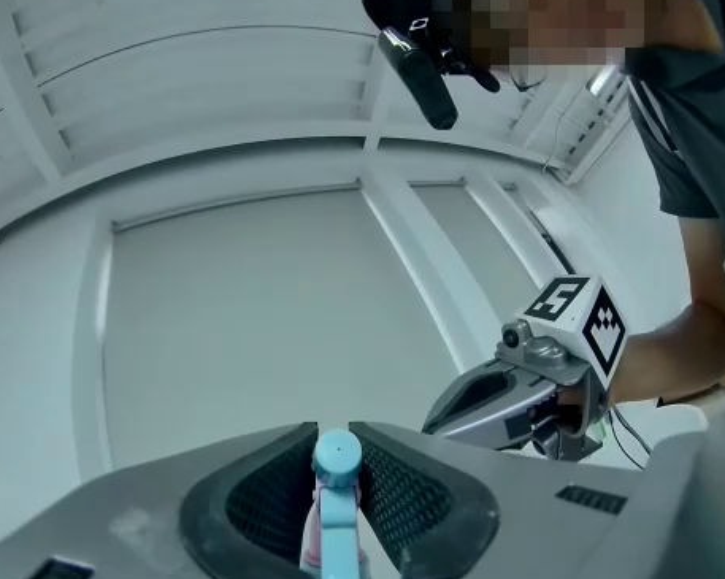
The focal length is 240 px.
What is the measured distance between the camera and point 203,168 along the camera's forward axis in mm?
994

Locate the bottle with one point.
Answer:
(338, 567)

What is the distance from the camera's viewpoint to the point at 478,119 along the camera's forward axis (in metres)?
1.63

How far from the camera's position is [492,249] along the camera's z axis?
1506mm

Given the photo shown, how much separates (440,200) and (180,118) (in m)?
1.61

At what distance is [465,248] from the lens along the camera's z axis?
1.43 m

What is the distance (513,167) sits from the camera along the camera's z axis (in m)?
1.95

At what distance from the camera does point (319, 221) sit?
48.40 inches

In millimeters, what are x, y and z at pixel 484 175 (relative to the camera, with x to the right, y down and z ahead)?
(918, -847, 1656)

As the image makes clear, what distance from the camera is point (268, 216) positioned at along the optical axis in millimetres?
1161

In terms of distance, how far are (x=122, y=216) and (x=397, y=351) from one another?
1552 millimetres

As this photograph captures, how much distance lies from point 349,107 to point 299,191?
60.7 centimetres

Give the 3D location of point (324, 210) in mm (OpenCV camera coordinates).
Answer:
(-200, -437, 1276)

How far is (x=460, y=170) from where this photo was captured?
1.72 metres

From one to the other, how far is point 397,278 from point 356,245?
10.46 inches

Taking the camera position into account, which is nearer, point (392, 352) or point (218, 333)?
point (218, 333)

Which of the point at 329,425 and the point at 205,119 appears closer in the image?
the point at 329,425

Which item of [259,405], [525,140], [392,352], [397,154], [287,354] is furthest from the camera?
[525,140]
